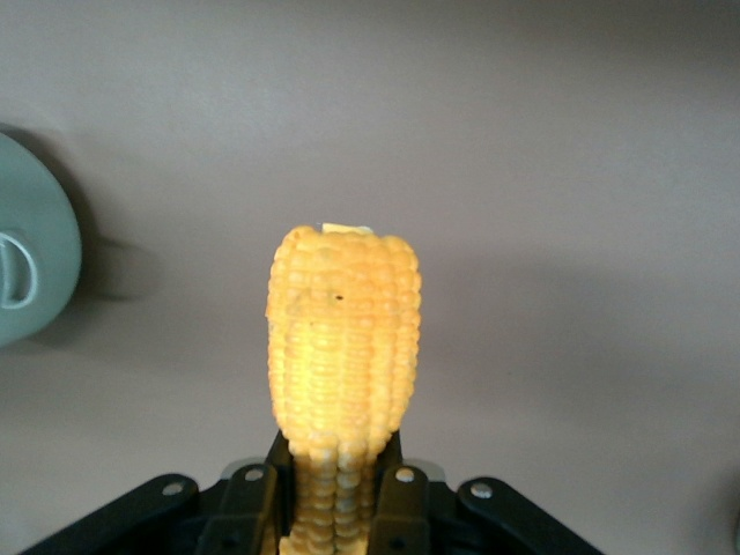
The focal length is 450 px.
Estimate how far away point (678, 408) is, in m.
0.507
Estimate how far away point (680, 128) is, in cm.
44.0
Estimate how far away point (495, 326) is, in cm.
50.2
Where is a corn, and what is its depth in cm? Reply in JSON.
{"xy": [345, 283], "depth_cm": 11.8}
